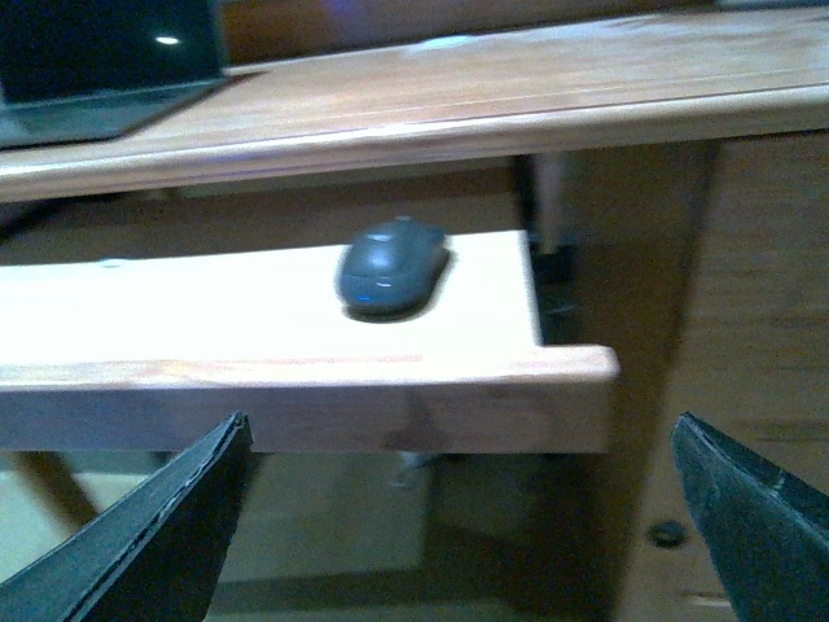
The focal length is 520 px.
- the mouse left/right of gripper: left
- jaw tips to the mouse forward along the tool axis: 19.0 cm
